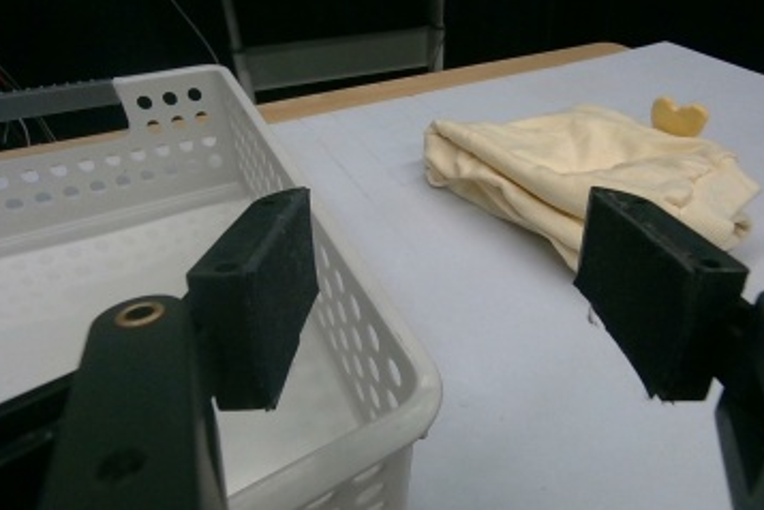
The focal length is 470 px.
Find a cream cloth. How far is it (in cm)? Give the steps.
Pixel: (525, 166)
Opposite edges: (465, 198), (740, 171)
Size in pixels = √((740 − 465)² + (198 − 171)²) = 276 px
Physical size ≈ 17.3 cm
Depth = focal length × physical size ÷ size in pixels = 470 × 17.3 ÷ 276 = 29.5 cm
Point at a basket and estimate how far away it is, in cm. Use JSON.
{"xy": [103, 213], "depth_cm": 30.4}
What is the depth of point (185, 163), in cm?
31.6
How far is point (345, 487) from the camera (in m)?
0.13
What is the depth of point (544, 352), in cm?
22.9
